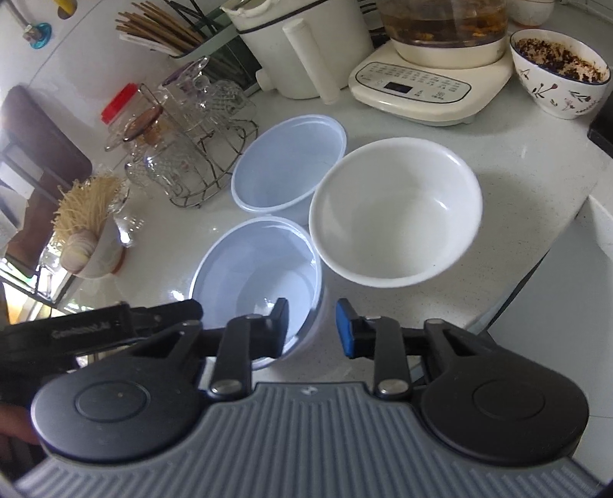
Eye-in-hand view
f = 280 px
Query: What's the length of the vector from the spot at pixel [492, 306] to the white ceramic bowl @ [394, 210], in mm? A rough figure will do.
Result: Straight line: 110 mm.
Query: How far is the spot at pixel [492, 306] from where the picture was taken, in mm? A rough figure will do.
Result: I'd estimate 161 mm.
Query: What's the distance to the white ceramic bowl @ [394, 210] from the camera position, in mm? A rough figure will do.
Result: That's 228 mm.
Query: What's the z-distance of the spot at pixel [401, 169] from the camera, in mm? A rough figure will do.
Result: It's roughly 214 mm from the lens.
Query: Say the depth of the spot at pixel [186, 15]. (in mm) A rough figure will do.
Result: That's 356 mm.
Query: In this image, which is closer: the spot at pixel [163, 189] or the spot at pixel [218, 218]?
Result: The closer one is the spot at pixel [218, 218].
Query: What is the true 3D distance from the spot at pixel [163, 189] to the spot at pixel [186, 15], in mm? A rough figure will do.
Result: ~325 mm
